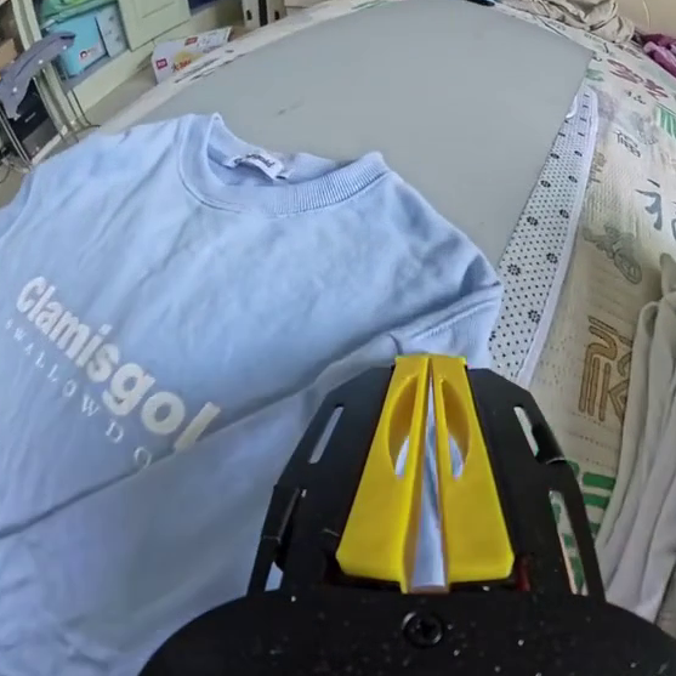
estimated 3D distance, the spot at (675,450) to the spot at (479,237) (meters) = 0.240
the spot at (659,128) ↔ the spot at (607,186) distance (meters) = 0.431
camera depth of the spot at (154,282) (meters) = 0.264
